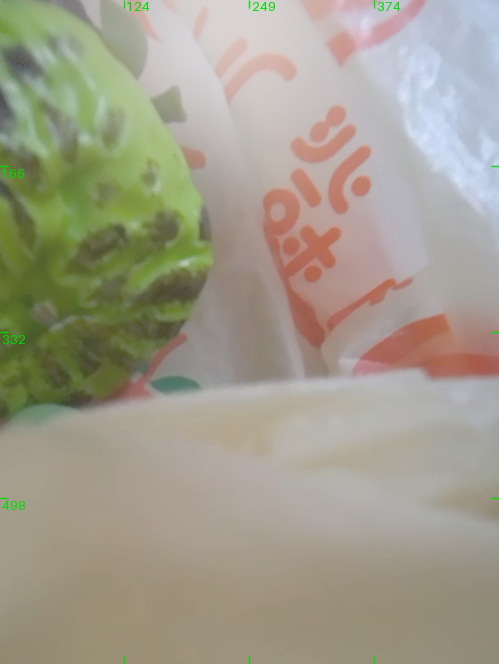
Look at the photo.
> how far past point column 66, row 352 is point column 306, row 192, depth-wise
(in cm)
2.3 cm more distance.
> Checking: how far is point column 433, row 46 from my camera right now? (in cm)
Roughly 12.6 cm from the viewpoint.
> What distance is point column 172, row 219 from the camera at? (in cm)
It's 9.4 cm away.
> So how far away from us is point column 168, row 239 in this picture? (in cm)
9.4 cm.
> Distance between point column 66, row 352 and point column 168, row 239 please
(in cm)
Just about 2.9 cm.
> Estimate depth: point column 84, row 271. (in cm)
The camera is 8.7 cm from point column 84, row 271.
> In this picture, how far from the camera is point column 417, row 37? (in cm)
Looks like 12.6 cm.
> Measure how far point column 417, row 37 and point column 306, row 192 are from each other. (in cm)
3.9 cm or so.
